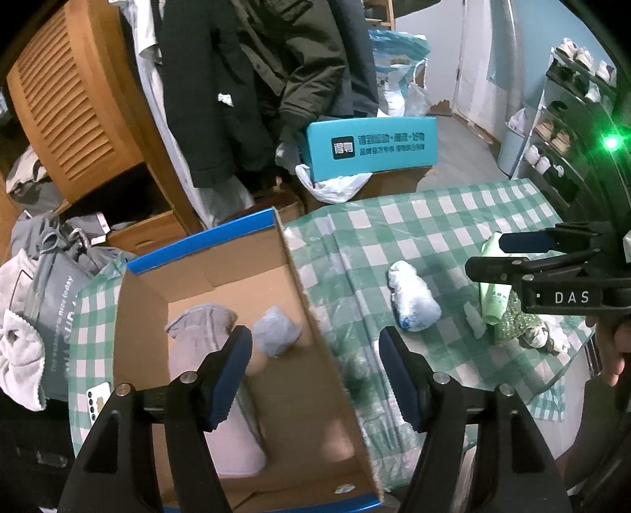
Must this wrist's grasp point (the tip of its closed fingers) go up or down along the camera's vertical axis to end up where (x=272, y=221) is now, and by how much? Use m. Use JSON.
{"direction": "up", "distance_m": 0.088}

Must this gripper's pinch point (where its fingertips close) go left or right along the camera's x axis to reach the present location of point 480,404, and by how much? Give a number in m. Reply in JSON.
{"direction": "right", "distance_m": 0.058}

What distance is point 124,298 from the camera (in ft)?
0.769

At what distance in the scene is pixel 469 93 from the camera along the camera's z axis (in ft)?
3.814

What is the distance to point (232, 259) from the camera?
1.038 ft

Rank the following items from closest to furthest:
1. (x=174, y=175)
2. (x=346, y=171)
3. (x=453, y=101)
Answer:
(x=346, y=171) < (x=174, y=175) < (x=453, y=101)

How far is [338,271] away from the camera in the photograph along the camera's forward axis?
32.9 centimetres

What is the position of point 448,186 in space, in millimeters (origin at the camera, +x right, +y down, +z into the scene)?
(636, -376, 969)

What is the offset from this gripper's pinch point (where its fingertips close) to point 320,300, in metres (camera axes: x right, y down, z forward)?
(0.009, 0.010, 0.187)

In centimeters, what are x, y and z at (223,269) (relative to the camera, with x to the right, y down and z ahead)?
(-12.8, 0.6, 32.6)

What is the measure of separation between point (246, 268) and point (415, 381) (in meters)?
0.299

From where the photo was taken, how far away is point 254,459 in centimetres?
16.8

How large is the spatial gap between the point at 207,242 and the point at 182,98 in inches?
14.57

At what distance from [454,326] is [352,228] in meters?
0.212

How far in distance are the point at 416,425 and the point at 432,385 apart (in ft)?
0.050

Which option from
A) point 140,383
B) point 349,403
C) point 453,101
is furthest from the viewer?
point 453,101

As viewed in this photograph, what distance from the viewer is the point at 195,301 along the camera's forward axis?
34.2 cm

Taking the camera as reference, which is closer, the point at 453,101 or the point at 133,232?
the point at 133,232

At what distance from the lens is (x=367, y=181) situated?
1.822ft

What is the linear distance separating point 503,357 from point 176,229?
0.933 m

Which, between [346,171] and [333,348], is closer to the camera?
[333,348]

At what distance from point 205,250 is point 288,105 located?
0.364 m

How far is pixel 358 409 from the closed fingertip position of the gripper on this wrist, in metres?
0.172

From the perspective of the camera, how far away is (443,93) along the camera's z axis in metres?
1.285

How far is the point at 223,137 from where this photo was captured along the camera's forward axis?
0.470m

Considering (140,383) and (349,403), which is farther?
(140,383)

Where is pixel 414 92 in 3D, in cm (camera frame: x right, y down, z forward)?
(26.4, -45.6, 47.4)
